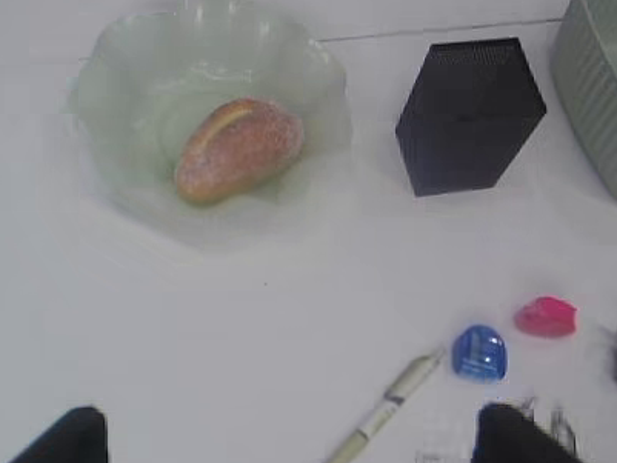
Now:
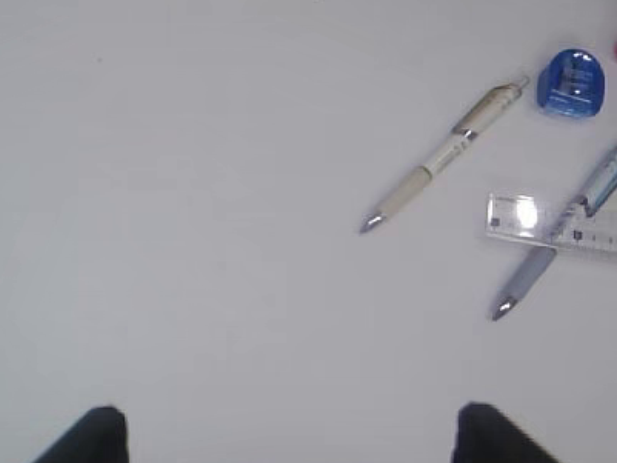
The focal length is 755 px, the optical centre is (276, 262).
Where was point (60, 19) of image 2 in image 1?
[54, 313]
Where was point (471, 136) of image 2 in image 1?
[399, 401]
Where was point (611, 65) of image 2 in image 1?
[514, 336]
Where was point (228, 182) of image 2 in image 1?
[194, 451]
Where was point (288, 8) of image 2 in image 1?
[244, 295]
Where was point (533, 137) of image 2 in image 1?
[452, 399]
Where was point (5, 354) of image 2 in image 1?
out of view
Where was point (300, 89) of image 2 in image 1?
[255, 365]
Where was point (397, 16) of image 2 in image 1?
[334, 297]
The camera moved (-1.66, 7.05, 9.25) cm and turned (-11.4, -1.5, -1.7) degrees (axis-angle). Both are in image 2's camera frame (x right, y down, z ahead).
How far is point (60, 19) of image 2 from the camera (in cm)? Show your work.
In image 1: (54, 313)
Lens distortion: small
Corrected for the turn = (54, 313) rotated by (11.4, 1.5, 1.7) degrees = (75, 156)
Parallax in y = 156 − 19 = 137 px
Pixels from centre = 156 − 262 = -106 px
Depth = (focal length × move down − pixels from centre × move ahead) / parallax = (755 × 7.05 − (-106) × 9.25) / 137 = (5322.75 − (-980.5)) / 137 = 6303.25 / 137 = 46.0 cm
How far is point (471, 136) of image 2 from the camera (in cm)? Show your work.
In image 1: (399, 401)
Lens distortion: small
Corrected for the turn = (399, 401) rotated by (11.4, 1.5, 1.7) degrees = (415, 253)
Parallax in y = 253 − 136 = 117 px
Pixels from centre = 253 − 262 = -9 px
Depth = (focal length × move down − pixels from centre × move ahead) / parallax = (755 × 7.05 − (-9) × 9.25) / 117 = (5322.75 − (-83.25)) / 117 = 5406 / 117 = 46.2 cm
